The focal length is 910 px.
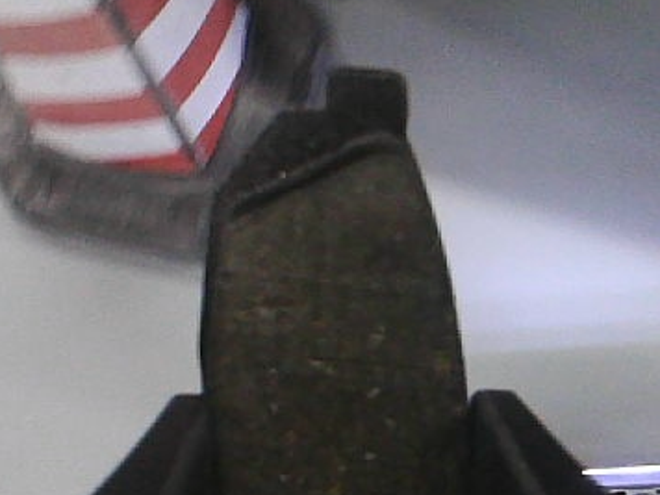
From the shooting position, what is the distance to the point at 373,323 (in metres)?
0.118

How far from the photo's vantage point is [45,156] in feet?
3.516

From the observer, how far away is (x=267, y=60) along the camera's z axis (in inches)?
43.74

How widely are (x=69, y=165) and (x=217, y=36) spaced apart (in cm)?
24.2

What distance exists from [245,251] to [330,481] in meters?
0.031

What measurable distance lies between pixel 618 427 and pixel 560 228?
242mm

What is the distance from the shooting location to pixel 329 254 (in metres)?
0.119

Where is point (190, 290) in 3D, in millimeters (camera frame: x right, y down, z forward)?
(-167, 51, 1101)

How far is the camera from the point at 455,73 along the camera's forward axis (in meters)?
1.157

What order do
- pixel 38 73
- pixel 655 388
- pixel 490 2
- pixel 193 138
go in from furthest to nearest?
pixel 490 2
pixel 655 388
pixel 193 138
pixel 38 73

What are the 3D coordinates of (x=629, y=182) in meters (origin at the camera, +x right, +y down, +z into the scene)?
(0.368, -0.080, 1.118)

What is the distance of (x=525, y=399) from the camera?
1.079 m

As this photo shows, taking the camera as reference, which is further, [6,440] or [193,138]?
[6,440]

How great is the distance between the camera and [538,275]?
1103 millimetres

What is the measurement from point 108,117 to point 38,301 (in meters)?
0.307

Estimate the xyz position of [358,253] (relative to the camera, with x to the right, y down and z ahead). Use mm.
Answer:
(4, 1, 119)

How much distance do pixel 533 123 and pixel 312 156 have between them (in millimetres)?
1057

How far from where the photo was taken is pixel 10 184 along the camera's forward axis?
1.078 metres

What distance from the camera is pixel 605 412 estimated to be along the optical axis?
3.506 feet

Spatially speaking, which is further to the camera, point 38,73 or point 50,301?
point 50,301

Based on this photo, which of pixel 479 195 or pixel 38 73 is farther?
pixel 479 195

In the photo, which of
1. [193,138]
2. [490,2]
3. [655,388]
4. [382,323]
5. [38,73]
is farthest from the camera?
[490,2]

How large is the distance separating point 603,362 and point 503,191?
0.773 ft
